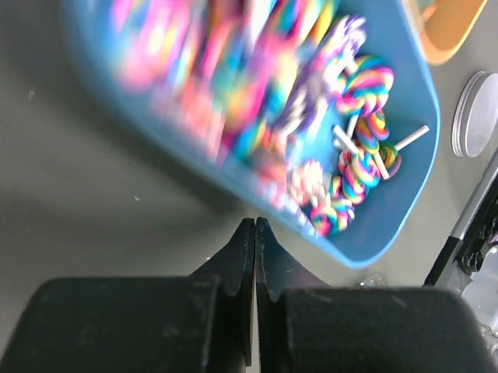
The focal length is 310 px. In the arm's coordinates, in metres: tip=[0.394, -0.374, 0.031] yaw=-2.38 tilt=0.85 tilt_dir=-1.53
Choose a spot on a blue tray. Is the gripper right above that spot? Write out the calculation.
Blue tray: pixel (412, 106)
Going straight down, the gripper lands at: (240, 218)
Error right in the picture ≈ 0.100 m
Error up in the picture ≈ 0.055 m
Picture right, in the arm's axes = (cos(yaw), sin(yaw)) = (cos(-2.38), sin(-2.38)) = (-0.724, -0.690)
Picture up, in the arm's axes = (-sin(yaw), cos(yaw)) = (0.690, -0.724)
Move = error right × picture right + error up × picture up = 0.100 × (-0.724, -0.690) + 0.055 × (0.690, -0.724) = (-0.034, -0.109) m
New position = tip + move = (0.394, -0.374) + (-0.034, -0.109) = (0.360, -0.483) m
Length of the move = √((-0.034)² + (-0.109)²) = 0.114 m
Lined up (within 0.02 m)? 0.114 ≥ 0.02, so no
